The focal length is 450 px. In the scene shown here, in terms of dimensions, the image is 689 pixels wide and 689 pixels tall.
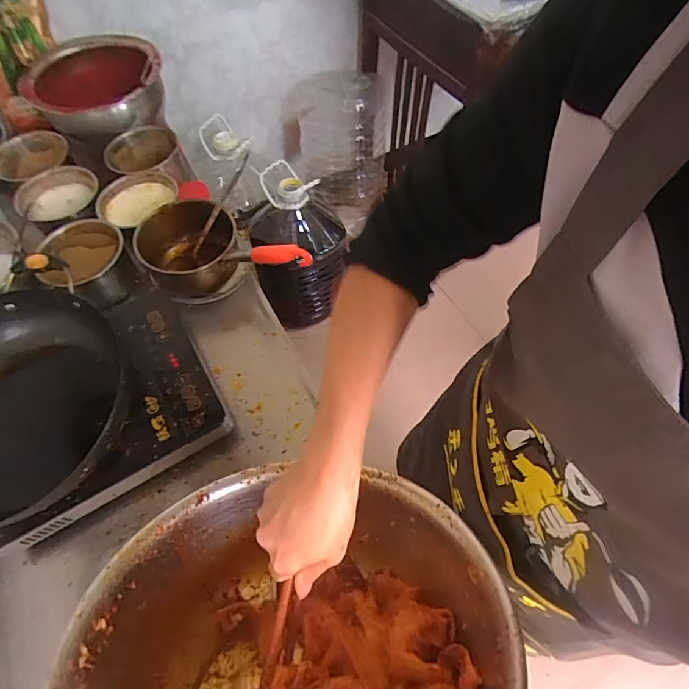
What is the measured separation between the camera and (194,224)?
897mm

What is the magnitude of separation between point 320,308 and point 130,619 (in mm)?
1139

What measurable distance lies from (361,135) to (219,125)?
0.474m

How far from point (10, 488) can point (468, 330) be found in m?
1.089

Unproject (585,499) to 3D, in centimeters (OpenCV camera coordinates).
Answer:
(15.1, 9.7, 28.2)

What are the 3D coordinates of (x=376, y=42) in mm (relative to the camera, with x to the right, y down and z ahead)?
(108, -1020, 1518)

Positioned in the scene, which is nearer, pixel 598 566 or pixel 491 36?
pixel 598 566

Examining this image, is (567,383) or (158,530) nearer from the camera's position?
(567,383)

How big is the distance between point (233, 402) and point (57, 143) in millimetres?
835

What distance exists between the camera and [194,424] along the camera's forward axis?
2.126ft

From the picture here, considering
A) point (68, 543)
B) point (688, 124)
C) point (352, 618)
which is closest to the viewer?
point (688, 124)

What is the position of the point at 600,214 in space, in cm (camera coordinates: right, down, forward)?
(10.9, -5.5, 19.1)

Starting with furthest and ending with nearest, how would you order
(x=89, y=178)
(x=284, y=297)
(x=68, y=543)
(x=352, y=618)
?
(x=284, y=297) > (x=89, y=178) > (x=68, y=543) > (x=352, y=618)

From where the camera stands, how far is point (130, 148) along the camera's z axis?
1050 millimetres

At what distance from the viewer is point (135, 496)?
0.681 meters

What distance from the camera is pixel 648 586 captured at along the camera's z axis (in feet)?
0.810

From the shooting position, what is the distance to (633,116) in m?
0.175

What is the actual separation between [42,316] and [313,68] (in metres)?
1.625

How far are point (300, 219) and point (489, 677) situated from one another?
1.157 m

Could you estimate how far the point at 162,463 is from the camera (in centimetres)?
63.5

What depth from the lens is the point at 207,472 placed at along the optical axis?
2.282ft

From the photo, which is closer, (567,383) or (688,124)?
(688,124)

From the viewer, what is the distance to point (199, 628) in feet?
1.754
